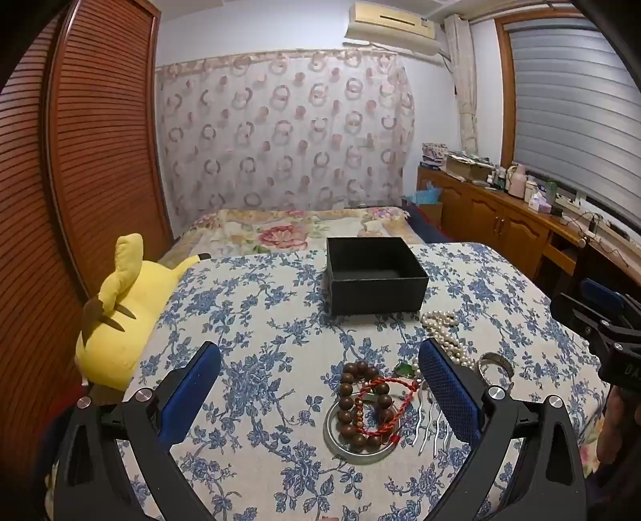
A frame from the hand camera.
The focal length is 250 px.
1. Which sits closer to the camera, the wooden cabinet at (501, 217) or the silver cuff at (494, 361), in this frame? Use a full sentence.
Comparing how far the wooden cabinet at (501, 217) and the silver cuff at (494, 361) are from the camera, the nearer is the silver cuff.
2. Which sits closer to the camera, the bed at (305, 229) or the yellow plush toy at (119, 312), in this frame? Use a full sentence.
Comparing how far the bed at (305, 229) and the yellow plush toy at (119, 312) are from the camera, the nearer is the yellow plush toy.
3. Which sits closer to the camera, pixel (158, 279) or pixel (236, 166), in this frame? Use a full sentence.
Comparing how far pixel (158, 279) and pixel (236, 166) are from the camera, the nearer is pixel (158, 279).
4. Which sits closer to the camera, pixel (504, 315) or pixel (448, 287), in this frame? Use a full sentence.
Comparing how far pixel (504, 315) and pixel (448, 287) are from the camera, the nearer is pixel (504, 315).
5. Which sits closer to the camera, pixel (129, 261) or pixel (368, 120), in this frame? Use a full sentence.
Comparing how far pixel (129, 261) and pixel (368, 120) are from the camera, the nearer is pixel (129, 261).
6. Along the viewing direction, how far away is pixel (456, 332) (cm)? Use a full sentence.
The estimated depth of pixel (456, 332) from the camera is 28.8 cm.
